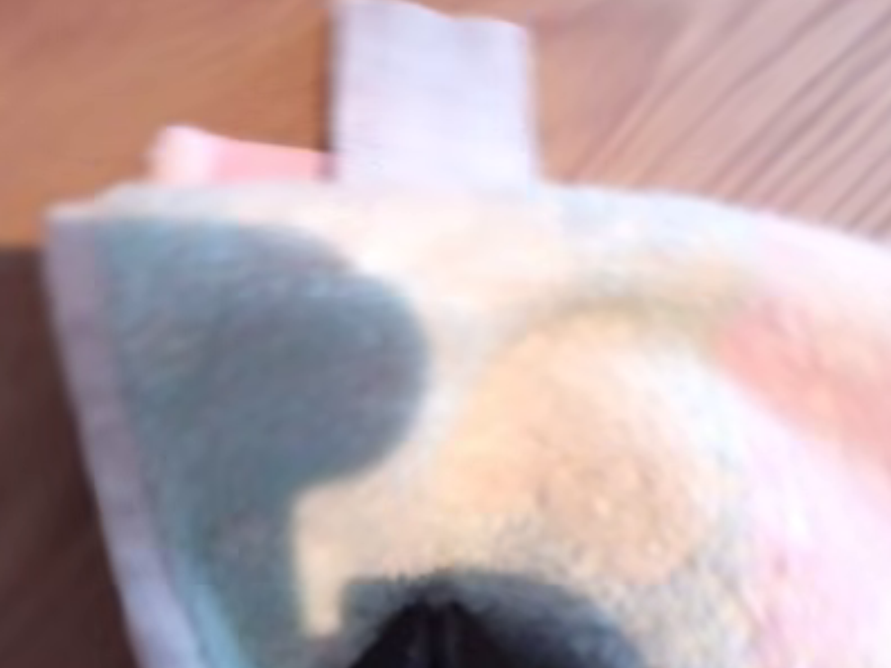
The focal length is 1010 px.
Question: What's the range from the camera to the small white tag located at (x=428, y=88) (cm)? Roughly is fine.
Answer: 15 cm

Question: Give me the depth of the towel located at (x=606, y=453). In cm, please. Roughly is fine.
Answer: 14 cm

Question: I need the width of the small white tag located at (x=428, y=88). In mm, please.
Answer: 32 mm

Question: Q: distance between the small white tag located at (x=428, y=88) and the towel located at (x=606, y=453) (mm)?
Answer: 62 mm

